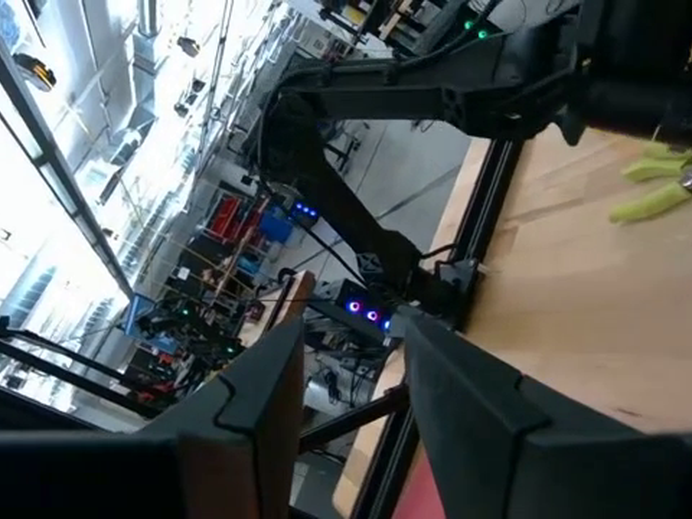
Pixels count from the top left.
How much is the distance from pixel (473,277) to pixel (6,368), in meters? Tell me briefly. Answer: The 3D distance between pixel (473,277) and pixel (6,368) comes to 4.470 meters.
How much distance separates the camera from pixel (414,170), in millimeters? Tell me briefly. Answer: Pixel (414,170) is at a depth of 3946 millimeters.
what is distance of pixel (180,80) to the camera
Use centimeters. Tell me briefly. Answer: Pixel (180,80) lies at roughly 476.9 centimeters from the camera.
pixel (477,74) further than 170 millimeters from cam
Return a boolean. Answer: True
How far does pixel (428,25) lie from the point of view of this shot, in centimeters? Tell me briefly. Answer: The depth of pixel (428,25) is 374.0 centimeters.
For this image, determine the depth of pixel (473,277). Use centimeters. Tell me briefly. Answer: From the lens, pixel (473,277) is about 69.2 centimeters away.
